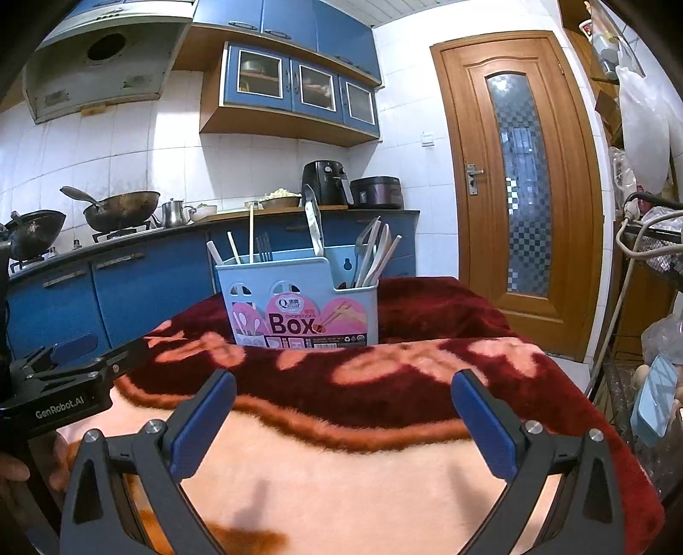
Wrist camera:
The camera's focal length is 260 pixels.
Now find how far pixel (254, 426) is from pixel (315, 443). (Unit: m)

That's roughly 0.051 metres.

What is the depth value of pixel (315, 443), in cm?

Somewhere near 15.3 centimetres.

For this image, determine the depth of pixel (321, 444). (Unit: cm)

Roughly 15.1 centimetres from the viewpoint.

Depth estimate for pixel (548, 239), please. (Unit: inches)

40.7 inches from the camera.

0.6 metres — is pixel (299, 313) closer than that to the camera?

Yes.

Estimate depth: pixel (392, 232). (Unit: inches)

It's 54.8 inches away.

